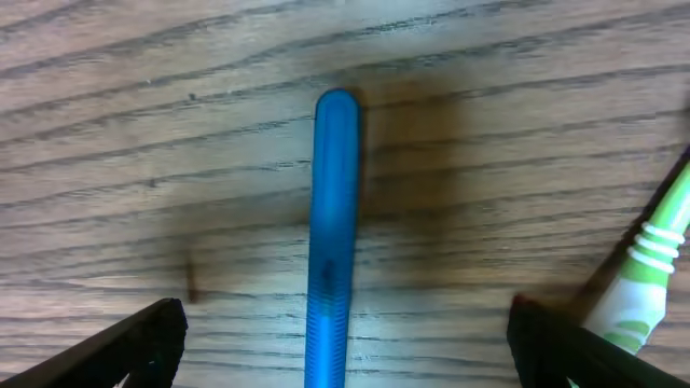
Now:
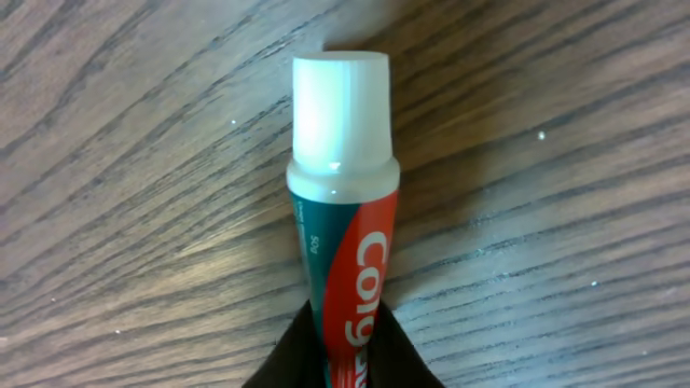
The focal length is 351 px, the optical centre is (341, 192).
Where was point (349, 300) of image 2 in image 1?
moved
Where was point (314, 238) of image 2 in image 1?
moved
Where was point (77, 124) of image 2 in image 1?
out of view
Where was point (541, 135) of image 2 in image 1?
out of view
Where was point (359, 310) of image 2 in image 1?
moved
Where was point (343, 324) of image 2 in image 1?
moved
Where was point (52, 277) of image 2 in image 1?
[525, 218]
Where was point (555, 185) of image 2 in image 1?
out of view
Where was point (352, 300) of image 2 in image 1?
moved
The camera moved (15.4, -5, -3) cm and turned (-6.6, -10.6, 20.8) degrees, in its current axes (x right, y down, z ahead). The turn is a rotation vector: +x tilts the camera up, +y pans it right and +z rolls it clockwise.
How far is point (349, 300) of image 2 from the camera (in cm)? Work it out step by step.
Same point in image 1: it moved, so can't triangulate
Depth ~ 6.9 cm
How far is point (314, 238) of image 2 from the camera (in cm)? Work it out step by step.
Same point in image 1: it moved, so can't triangulate
Depth ~ 6.6 cm
